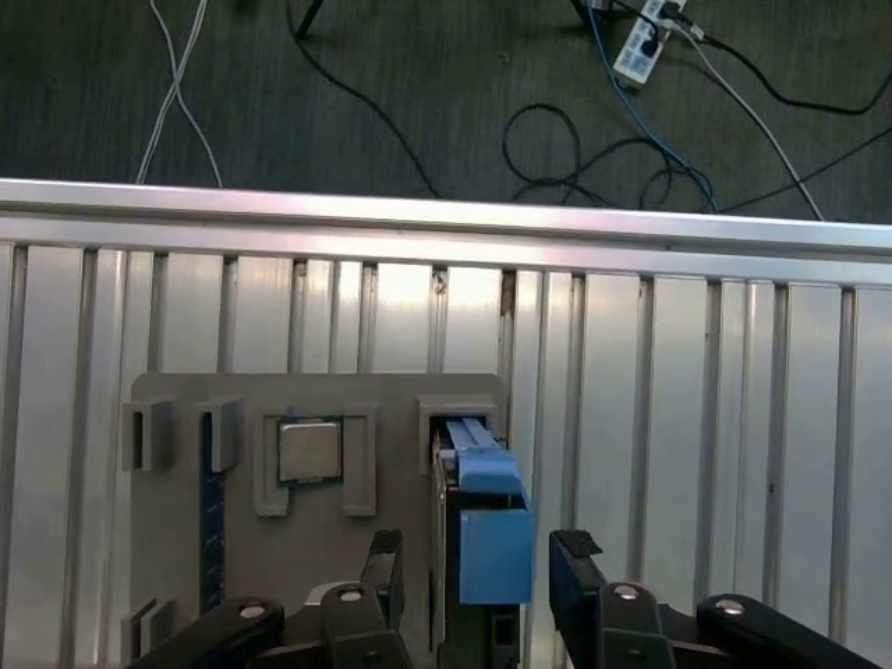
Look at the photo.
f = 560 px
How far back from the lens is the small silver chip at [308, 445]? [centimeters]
29.6
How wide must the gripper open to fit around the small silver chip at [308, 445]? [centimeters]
3.2
